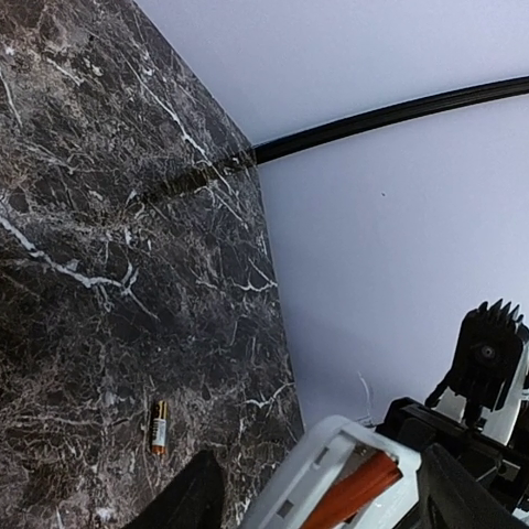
> So how far away from us is the battery located at (159, 416) in this picture?
(A) 114.3 centimetres
(B) 26.4 centimetres
(C) 54.9 centimetres
B
> lateral delta fingertips to the battery located at (159, 416)
(A) left 12.3 centimetres
(B) right 12.3 centimetres
A
